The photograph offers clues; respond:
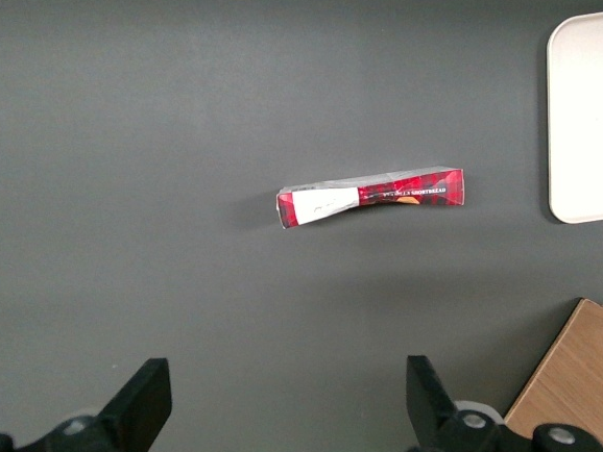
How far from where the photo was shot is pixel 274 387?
0.623 meters

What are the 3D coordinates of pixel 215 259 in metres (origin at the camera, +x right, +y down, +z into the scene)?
(-0.123, 0.049, 0.582)

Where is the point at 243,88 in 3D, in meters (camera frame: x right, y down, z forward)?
(-0.075, -0.180, 0.532)

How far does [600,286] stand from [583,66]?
31.0 centimetres

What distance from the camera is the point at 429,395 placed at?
0.382 ft

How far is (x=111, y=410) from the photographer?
0.382 feet

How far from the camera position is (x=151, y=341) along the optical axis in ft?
2.011

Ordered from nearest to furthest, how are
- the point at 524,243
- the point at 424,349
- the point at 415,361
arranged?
the point at 415,361
the point at 524,243
the point at 424,349

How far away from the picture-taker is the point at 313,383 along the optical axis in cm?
61.9

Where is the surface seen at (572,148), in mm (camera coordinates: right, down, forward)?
(363, -104, 529)

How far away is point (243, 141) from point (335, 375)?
1.225 ft

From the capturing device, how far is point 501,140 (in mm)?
533

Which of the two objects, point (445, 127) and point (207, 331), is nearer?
point (445, 127)

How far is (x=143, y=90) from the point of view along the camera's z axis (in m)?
0.537

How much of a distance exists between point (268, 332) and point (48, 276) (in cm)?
33.0

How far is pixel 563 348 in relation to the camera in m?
0.565

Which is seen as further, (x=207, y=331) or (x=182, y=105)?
(x=207, y=331)

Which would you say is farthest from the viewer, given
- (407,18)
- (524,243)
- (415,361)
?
(524,243)

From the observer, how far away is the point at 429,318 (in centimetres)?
59.0

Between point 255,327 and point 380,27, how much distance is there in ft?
1.465

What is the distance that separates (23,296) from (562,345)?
31.17 inches

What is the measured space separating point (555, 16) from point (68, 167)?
66.7 centimetres

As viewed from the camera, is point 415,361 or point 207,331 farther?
point 207,331
